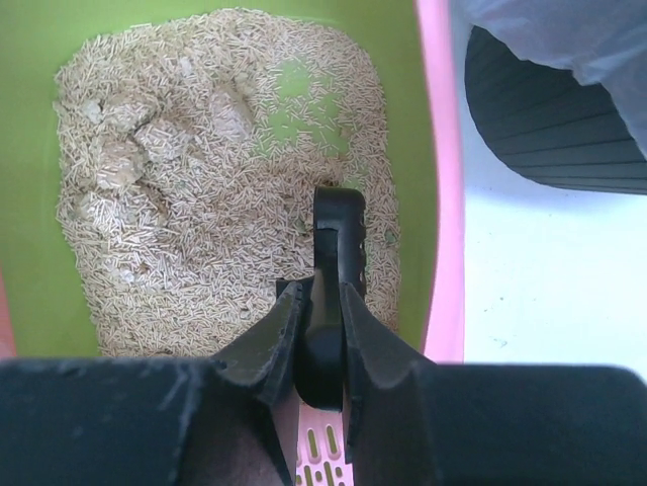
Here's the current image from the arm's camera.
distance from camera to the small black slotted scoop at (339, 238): 20.2cm
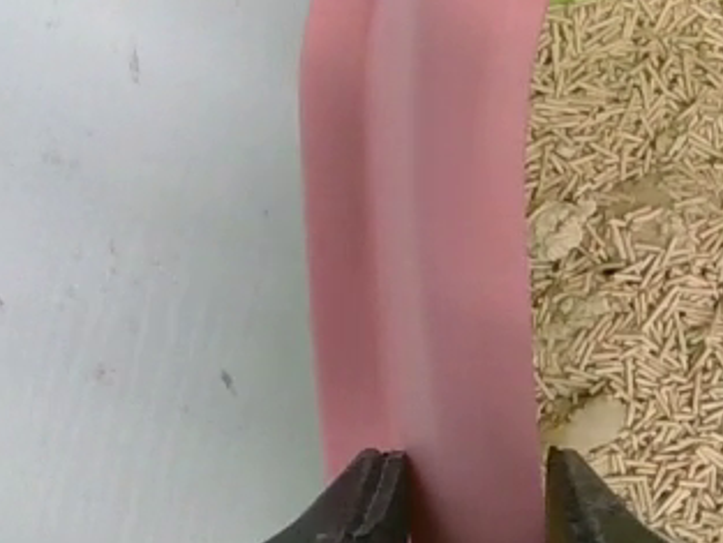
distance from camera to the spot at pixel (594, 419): 22.4cm
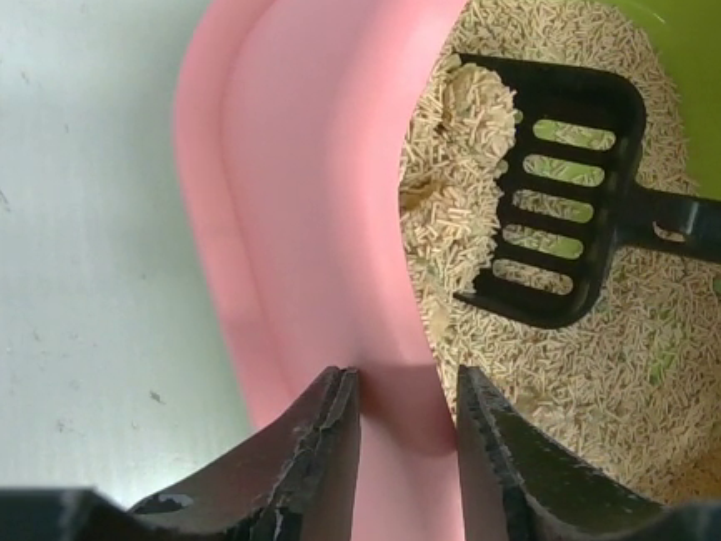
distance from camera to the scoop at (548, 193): 26.2cm
